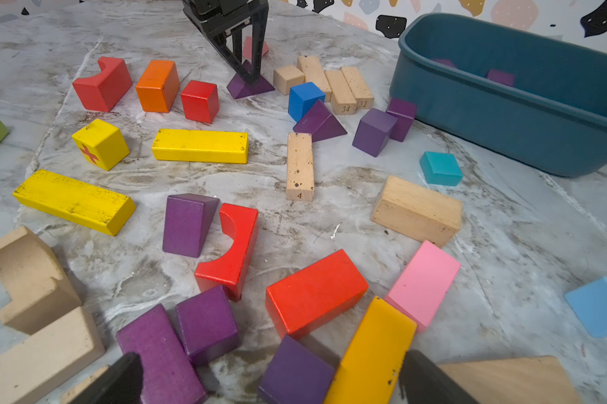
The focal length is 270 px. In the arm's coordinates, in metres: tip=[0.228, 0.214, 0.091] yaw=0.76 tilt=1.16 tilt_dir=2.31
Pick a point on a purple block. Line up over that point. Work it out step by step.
Purple block: at (174, 394)
Going straight down, the gripper lands at: (271, 389)
Error right in the image ~ -0.051 m
Error up in the image ~ -0.001 m
Image right, in the arm's axes = (cos(yaw), sin(yaw)) = (cos(0.76), sin(0.76)) = (0.725, 0.689)
Image up, in the arm's axes = (-sin(yaw), cos(yaw)) = (-0.689, 0.725)
Move = error right * image right + error up * image up = -0.051 * (0.725, 0.689) + (-0.001) * (-0.689, 0.725) = (-0.036, -0.036) m
New position = tip + move = (0.228, 0.214) + (-0.036, -0.036) = (0.192, 0.178) m
Distance to move = sqrt((-0.036)**2 + (-0.036)**2) = 0.051 m
Already lined up (within 0.02 m)? 0.051 >= 0.02, so no
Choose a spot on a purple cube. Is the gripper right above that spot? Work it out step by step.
Purple cube: at (298, 376)
Going straight down, the gripper lands at: (271, 389)
Error right in the image ~ 0.013 m
Error up in the image ~ 0.005 m
Image right, in the arm's axes = (cos(yaw), sin(yaw)) = (cos(0.76), sin(0.76)) = (0.725, 0.689)
Image up, in the arm's axes = (-sin(yaw), cos(yaw)) = (-0.689, 0.725)
Move = error right * image right + error up * image up = 0.013 * (0.725, 0.689) + 0.005 * (-0.689, 0.725) = (0.006, 0.013) m
New position = tip + move = (0.228, 0.214) + (0.006, 0.013) = (0.234, 0.227) m
Distance to move = sqrt(0.006**2 + 0.013**2) = 0.014 m
Lined up (within 0.02 m)? 0.014 < 0.02, so yes
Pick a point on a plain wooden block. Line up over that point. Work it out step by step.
Plain wooden block: at (414, 210)
Going straight down, the gripper lands at: (271, 389)
Error right in the image ~ 0.108 m
Error up in the image ~ 0.111 m
Image right, in the arm's axes = (cos(yaw), sin(yaw)) = (cos(0.76), sin(0.76)) = (0.725, 0.689)
Image up, in the arm's axes = (-sin(yaw), cos(yaw)) = (-0.689, 0.725)
Move = error right * image right + error up * image up = 0.108 * (0.725, 0.689) + 0.111 * (-0.689, 0.725) = (0.002, 0.155) m
New position = tip + move = (0.228, 0.214) + (0.002, 0.155) = (0.230, 0.369) m
Distance to move = sqrt(0.002**2 + 0.155**2) = 0.155 m
Already lined up (within 0.02 m)? 0.155 >= 0.02, so no
